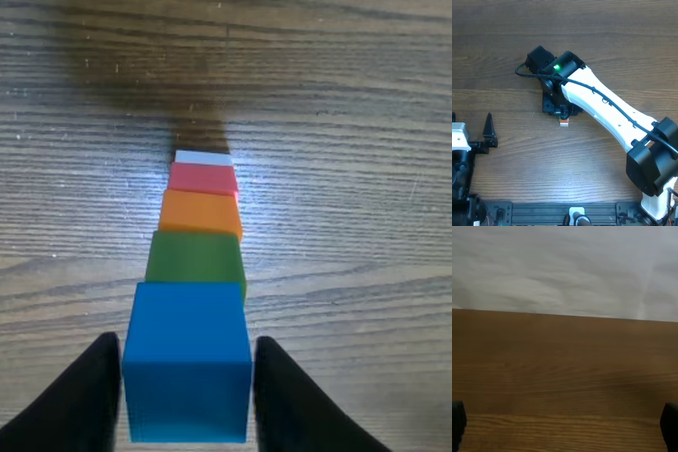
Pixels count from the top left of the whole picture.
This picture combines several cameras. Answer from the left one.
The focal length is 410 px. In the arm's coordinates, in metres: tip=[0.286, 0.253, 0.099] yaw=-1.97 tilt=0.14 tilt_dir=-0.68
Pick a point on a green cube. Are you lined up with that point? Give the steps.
Green cube: at (196, 261)
Where the gripper would land: (187, 352)
Offset right in the image ≈ 0.002 m
Offset up in the image ≈ 0.010 m
Image right, in the arm's axes = (cos(yaw), sin(yaw)) = (cos(-1.97), sin(-1.97)) = (-0.389, -0.921)
Image up, in the arm's axes = (-sin(yaw), cos(yaw)) = (0.921, -0.389)
Move = offset right × image right + offset up × image up = 0.002 × (-0.389, -0.921) + 0.010 × (0.921, -0.389) = (0.008, -0.006) m
New position = tip + move = (0.286, 0.253) + (0.008, -0.006) = (0.294, 0.247) m
Distance to move = √(0.008² + (-0.006)²) = 0.010 m
Lined up (within 0.02 m)? 0.010 < 0.02, so yes
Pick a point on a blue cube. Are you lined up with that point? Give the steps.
Blue cube: at (186, 329)
Where the gripper would land: (187, 352)
Offset right in the image ≈ 0.001 m
Offset up in the image ≈ 0.013 m
Image right, in the arm's axes = (cos(yaw), sin(yaw)) = (cos(-1.97), sin(-1.97)) = (-0.389, -0.921)
Image up, in the arm's axes = (-sin(yaw), cos(yaw)) = (0.921, -0.389)
Move = offset right × image right + offset up × image up = 0.001 × (-0.389, -0.921) + 0.013 × (0.921, -0.389) = (0.012, -0.006) m
New position = tip + move = (0.286, 0.253) + (0.012, -0.006) = (0.298, 0.247) m
Distance to move = √(0.012² + (-0.006)²) = 0.013 m
Lined up (within 0.02 m)? 0.013 < 0.02, so yes
